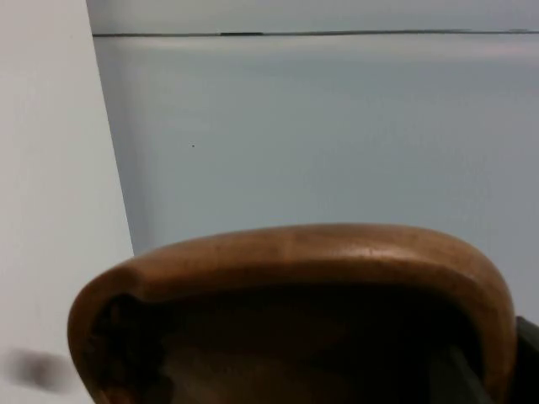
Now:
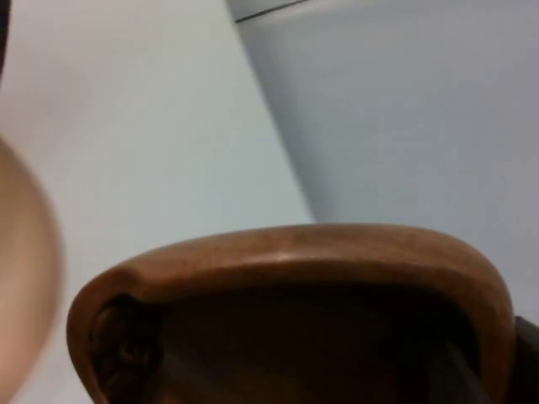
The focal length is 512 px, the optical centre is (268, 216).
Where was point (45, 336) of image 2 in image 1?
out of view
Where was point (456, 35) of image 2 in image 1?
[292, 110]
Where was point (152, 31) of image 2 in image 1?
out of view
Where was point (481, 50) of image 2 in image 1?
[310, 128]
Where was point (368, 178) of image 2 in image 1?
[192, 220]
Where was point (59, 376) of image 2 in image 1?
out of view
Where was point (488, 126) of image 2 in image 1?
[305, 193]
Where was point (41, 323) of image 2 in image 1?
out of view
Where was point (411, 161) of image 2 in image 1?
[235, 211]
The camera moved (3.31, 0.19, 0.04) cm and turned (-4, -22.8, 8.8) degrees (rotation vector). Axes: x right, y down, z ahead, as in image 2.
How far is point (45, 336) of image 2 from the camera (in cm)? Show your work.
Same point in image 1: out of view, so can't triangulate
Depth by eye ≈ 36.2 cm
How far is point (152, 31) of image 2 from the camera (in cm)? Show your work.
Same point in image 1: out of view, so can't triangulate
Depth by eye ≈ 43.7 cm
